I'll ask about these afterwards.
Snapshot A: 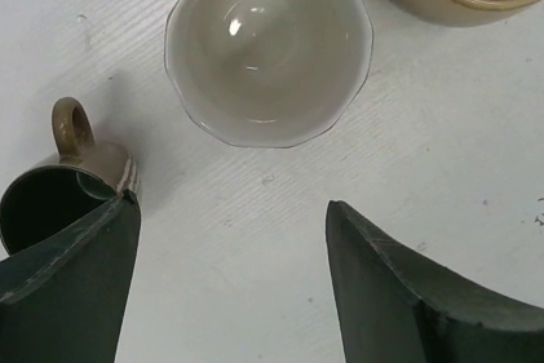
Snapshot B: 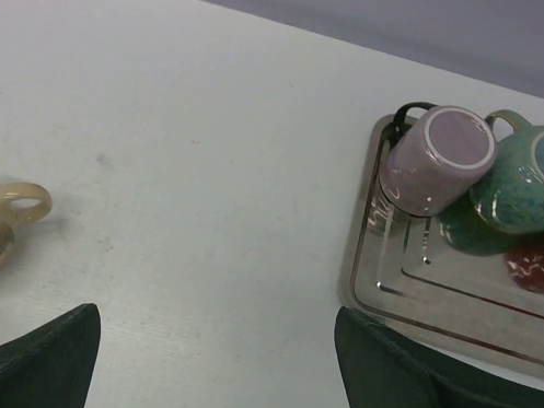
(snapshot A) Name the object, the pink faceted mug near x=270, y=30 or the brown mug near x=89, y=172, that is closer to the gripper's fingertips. brown mug
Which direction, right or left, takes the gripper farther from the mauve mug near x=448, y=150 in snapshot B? left
